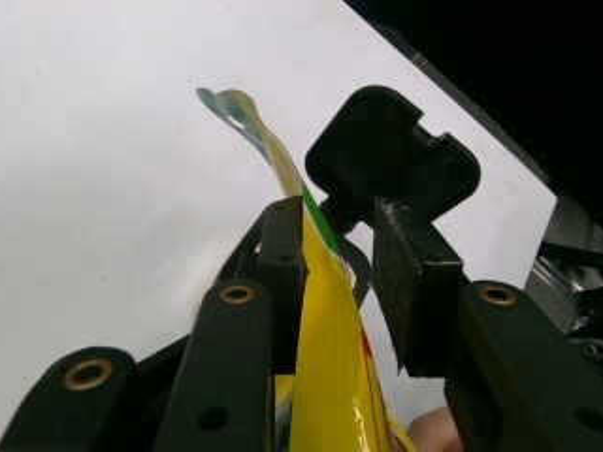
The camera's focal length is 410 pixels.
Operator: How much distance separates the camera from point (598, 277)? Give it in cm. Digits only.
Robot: 139
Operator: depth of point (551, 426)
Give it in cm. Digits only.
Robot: 5
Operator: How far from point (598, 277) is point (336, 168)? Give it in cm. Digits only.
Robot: 156
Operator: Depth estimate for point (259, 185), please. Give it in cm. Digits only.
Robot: 32
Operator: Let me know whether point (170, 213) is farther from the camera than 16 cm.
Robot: Yep
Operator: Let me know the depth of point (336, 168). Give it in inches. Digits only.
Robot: 8
